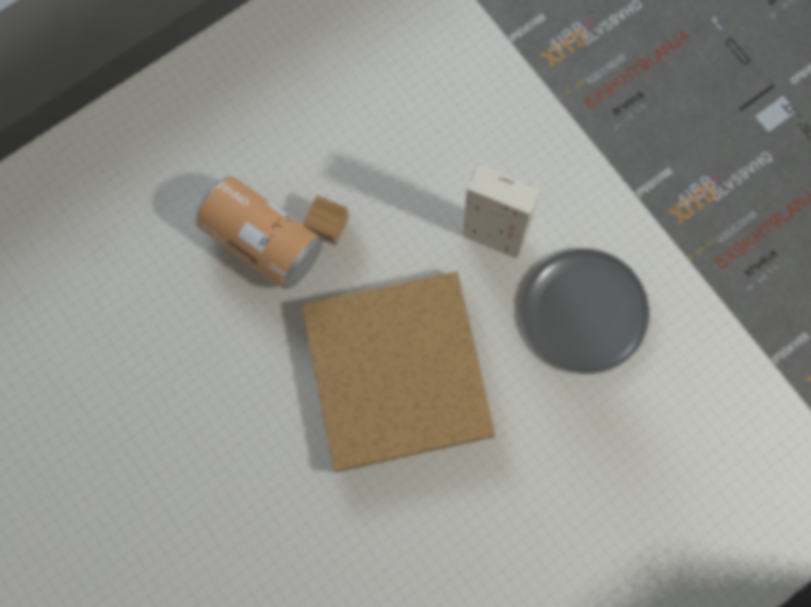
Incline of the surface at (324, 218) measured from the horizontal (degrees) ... 1
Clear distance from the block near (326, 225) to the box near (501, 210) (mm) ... 124
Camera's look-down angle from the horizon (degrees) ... 78
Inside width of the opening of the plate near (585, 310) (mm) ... 129
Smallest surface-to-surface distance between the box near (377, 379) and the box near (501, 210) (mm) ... 43
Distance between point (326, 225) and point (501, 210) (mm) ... 209
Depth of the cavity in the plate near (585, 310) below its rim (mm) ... 7
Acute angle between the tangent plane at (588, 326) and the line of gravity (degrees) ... 90
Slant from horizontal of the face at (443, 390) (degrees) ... 0
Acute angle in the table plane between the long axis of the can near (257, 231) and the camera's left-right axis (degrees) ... 36
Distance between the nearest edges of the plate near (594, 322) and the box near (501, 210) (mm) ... 23
